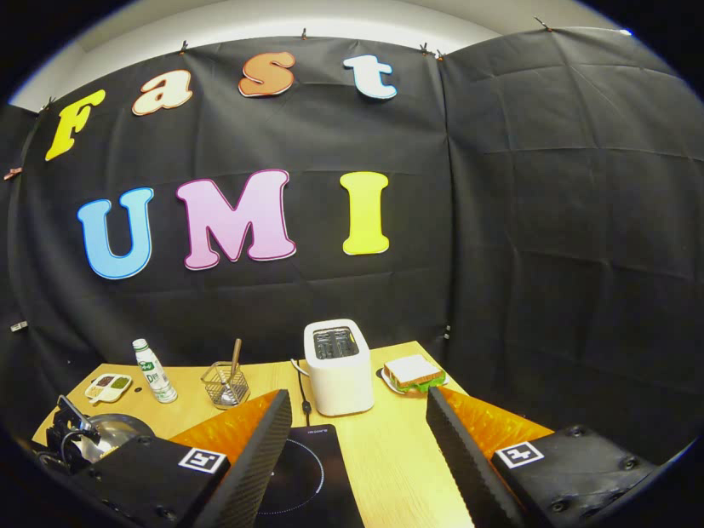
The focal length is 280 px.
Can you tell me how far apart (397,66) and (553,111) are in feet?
2.460

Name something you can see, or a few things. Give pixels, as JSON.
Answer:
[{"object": "pot", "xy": [110, 429]}, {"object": "cooktop", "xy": [307, 485]}]

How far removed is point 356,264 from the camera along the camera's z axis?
988mm

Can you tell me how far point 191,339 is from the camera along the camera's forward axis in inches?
33.01

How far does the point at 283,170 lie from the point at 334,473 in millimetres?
938

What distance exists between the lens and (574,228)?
610 mm

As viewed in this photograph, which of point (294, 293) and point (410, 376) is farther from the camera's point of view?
point (294, 293)

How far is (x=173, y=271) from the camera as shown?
2.595ft

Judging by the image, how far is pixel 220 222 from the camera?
0.821 m

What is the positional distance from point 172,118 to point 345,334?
40.25 inches

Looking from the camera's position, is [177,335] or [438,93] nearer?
[177,335]

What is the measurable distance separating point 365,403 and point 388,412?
0.061 meters

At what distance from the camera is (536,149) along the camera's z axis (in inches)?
27.08

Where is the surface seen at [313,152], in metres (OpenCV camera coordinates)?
(-0.136, -0.450, 0.889)

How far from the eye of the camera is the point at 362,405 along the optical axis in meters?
0.500

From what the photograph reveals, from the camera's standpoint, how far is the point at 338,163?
3.030ft

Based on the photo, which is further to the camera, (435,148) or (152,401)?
(435,148)

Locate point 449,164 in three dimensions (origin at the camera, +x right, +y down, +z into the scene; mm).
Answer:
(427, -496, 1077)
